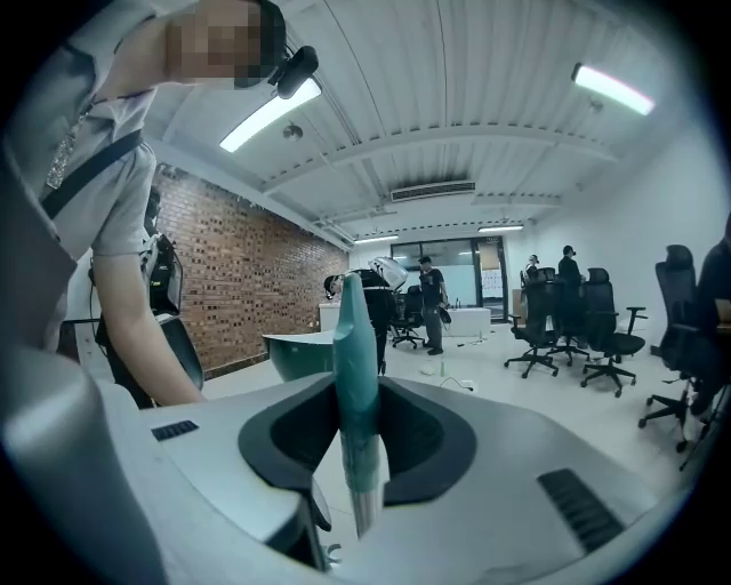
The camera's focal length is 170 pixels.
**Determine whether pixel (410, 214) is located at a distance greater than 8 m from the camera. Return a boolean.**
False

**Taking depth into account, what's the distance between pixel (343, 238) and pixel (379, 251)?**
1.14 m.

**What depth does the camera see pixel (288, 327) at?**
2.91 m.

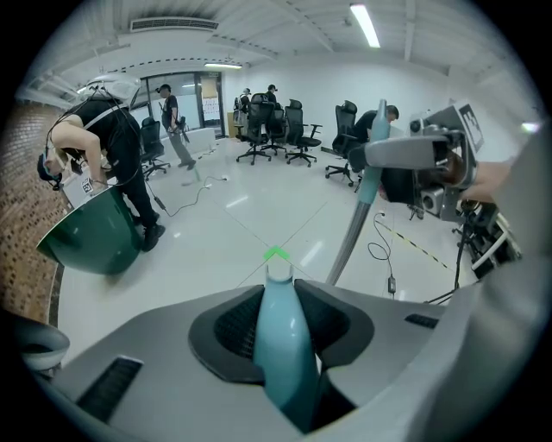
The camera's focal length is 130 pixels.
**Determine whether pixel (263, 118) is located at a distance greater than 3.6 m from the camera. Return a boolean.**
False

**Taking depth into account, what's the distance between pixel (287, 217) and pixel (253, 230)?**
0.34 m.

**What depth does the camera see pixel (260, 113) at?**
1.71 m.

